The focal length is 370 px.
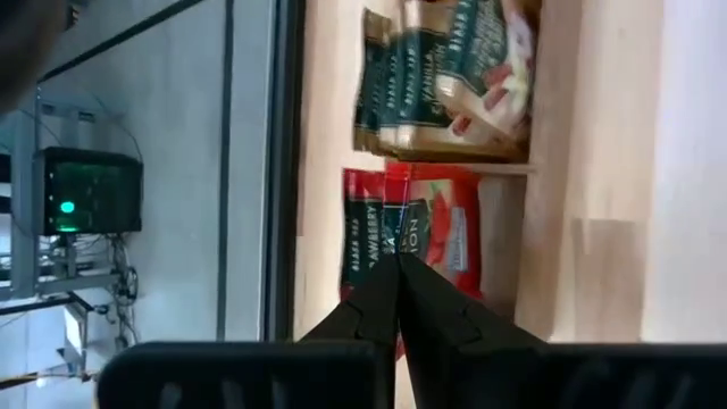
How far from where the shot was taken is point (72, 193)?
2.099 m

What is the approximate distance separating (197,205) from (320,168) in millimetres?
1961

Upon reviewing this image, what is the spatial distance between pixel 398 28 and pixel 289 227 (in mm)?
180

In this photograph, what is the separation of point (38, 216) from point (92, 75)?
1414 mm

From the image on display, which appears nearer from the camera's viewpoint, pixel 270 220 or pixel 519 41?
pixel 519 41

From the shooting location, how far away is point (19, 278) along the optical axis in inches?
82.60

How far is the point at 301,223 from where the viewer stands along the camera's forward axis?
0.294 meters

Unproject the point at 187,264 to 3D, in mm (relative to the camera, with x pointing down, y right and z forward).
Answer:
(319, -1013, 2092)

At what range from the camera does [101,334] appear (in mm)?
2753

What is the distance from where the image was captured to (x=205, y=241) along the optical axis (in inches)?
78.26

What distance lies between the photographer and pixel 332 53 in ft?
0.902

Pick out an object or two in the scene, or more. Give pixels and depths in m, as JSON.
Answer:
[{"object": "dark green packet", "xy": [442, 78], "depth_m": 0.139}, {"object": "red tea packet", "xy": [437, 232], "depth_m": 0.163}]

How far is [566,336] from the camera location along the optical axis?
7.16 inches

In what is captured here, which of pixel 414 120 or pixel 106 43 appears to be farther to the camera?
pixel 106 43

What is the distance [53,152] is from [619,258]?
264.8 cm

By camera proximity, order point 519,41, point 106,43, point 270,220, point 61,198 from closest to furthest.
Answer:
point 519,41 → point 270,220 → point 61,198 → point 106,43

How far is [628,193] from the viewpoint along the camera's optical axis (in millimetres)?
167

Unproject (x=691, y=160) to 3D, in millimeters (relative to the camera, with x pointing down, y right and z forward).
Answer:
(-20, 138, 154)
